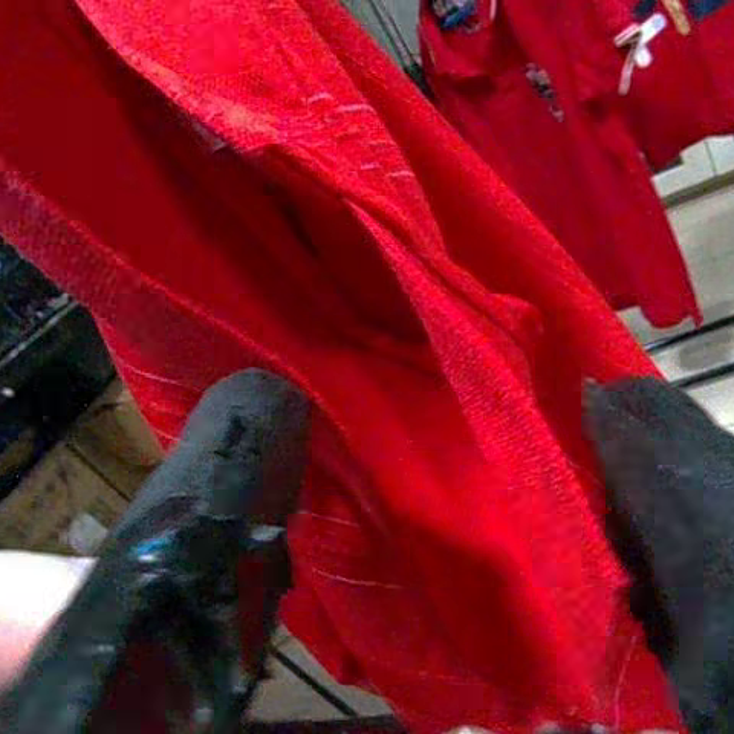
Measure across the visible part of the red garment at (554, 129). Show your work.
Actual span ≈ 51.6 cm
Endpoints: (468, 28), (693, 292)
Span in pixels = √((693 - 468)² + (292 - 28)²) = 347 px
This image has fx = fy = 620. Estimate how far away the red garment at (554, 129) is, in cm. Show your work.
Distance = focal length · actual span / span in pixels = 620 · 51.6 / 347 = 92.2 cm
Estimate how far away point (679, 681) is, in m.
0.065
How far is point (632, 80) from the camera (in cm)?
84.3
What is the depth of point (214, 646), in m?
0.063
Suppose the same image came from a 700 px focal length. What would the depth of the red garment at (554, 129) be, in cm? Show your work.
Distance = focal length · actual span / span in pixels = 700 · 51.6 / 347 = 104.1 cm
